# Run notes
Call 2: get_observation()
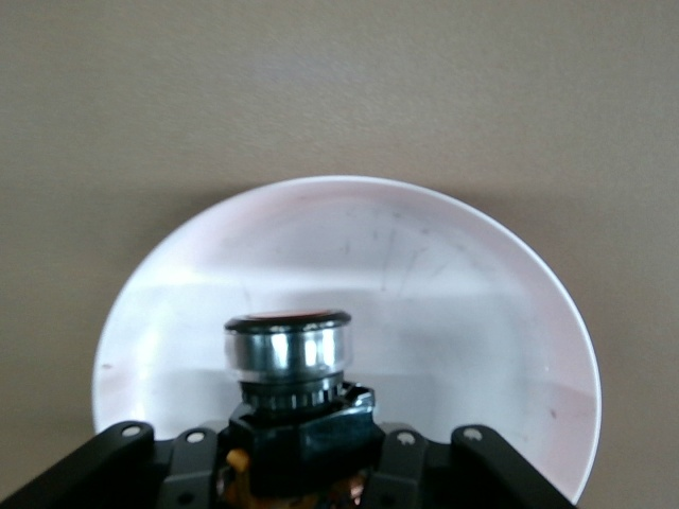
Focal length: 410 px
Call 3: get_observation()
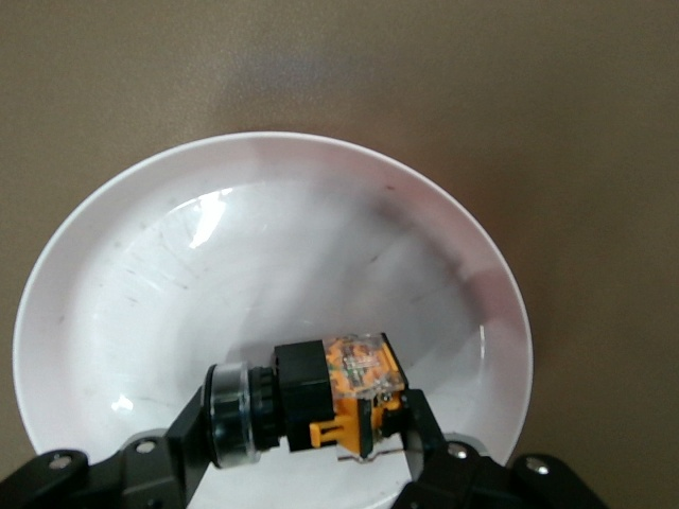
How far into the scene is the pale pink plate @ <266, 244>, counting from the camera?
It's 151 millimeters away.
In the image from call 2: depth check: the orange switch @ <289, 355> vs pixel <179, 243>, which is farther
Pixel <179, 243> sits farther back.
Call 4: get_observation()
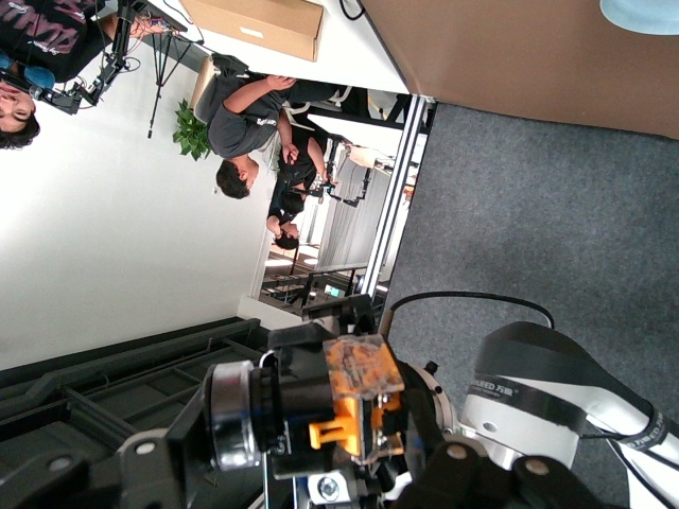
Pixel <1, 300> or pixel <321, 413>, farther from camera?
Pixel <1, 300> is further away.
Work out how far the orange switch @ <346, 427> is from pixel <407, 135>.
Roughly 1247 millimeters.
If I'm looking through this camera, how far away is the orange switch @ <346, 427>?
131 millimeters.
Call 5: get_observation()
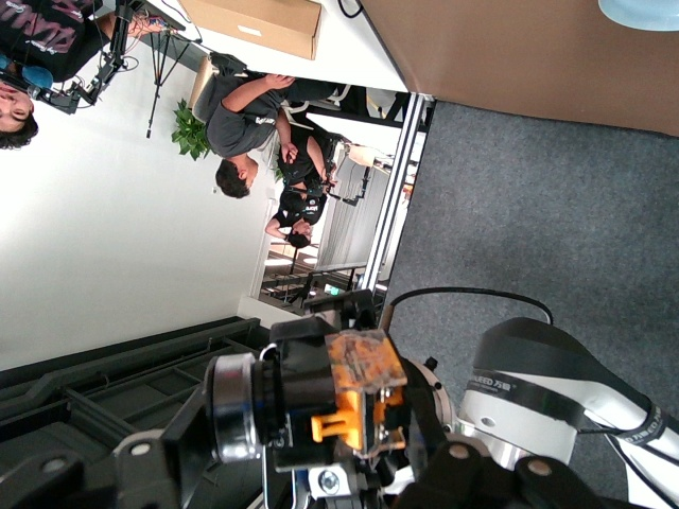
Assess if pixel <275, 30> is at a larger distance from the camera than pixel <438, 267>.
no
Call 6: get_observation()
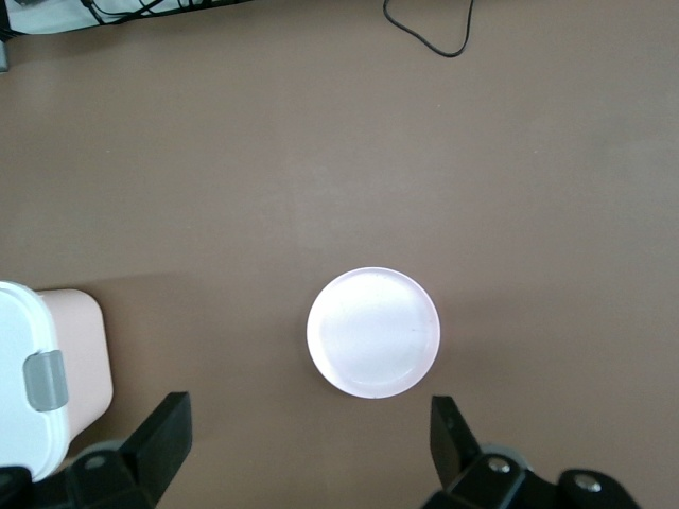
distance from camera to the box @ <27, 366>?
Roughly 456 millimeters.
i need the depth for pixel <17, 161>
612 millimeters from the camera.
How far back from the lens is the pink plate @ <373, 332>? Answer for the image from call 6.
590 millimeters from the camera.
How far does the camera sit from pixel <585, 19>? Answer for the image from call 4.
Around 653 millimeters.
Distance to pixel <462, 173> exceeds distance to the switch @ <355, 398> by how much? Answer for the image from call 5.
by 1150 millimeters
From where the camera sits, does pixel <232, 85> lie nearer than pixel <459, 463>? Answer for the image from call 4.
no
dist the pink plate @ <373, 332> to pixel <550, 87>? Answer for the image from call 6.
Roughly 426 millimeters in a straight line.
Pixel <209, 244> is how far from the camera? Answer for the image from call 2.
Maybe 145 millimeters.
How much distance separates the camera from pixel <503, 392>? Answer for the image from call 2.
Its depth is about 163 millimeters.
